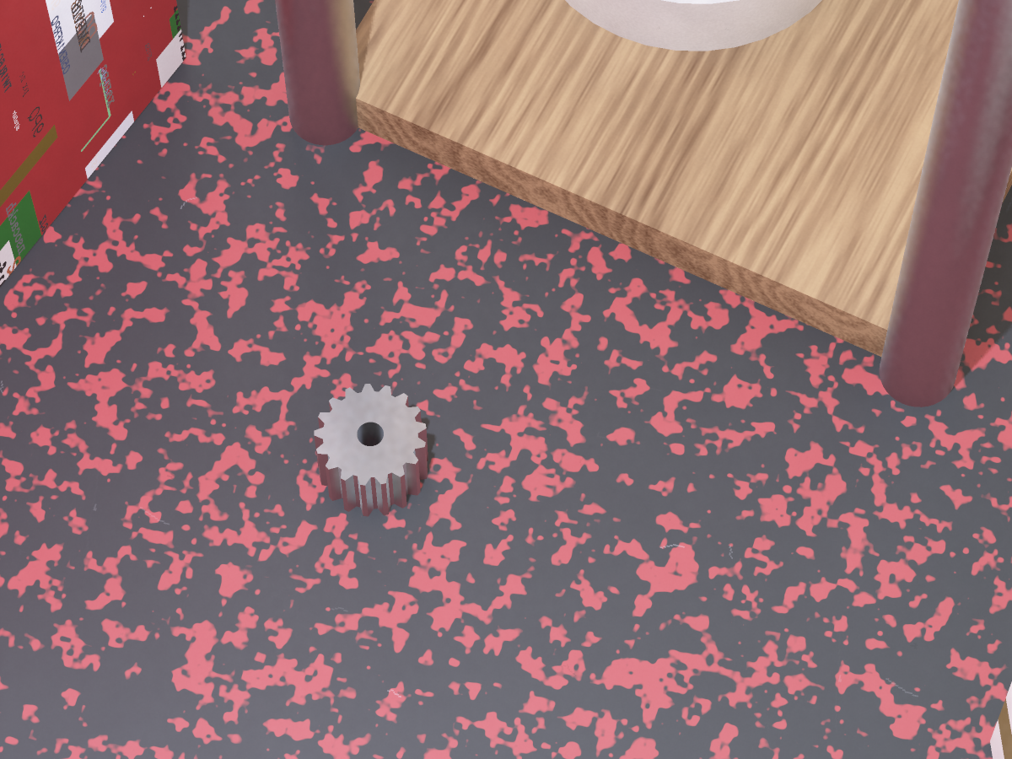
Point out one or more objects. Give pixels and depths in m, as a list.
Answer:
- gear (371, 449): 0.863 m

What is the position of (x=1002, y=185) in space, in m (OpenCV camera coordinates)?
(0.117, -0.046, 0.789)

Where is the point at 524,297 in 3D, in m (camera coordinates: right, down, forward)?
(0.005, -0.022, 0.905)

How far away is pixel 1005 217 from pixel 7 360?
0.28 m

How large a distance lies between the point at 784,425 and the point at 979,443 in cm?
5.2

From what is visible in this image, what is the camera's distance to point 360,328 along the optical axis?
0.90m

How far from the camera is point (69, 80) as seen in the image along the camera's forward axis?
87.7 cm

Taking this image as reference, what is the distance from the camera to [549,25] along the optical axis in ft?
3.03

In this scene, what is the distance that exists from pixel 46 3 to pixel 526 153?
0.465ft

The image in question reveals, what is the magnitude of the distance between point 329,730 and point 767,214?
18.3 centimetres

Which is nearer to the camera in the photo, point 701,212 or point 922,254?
point 922,254

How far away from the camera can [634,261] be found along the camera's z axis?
2.984ft

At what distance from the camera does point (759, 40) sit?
36.30 inches

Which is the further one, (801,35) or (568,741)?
(801,35)

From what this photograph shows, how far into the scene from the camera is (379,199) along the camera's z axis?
918 millimetres

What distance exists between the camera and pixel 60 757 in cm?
84.7

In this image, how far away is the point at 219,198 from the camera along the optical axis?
919 millimetres

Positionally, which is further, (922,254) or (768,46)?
(768,46)
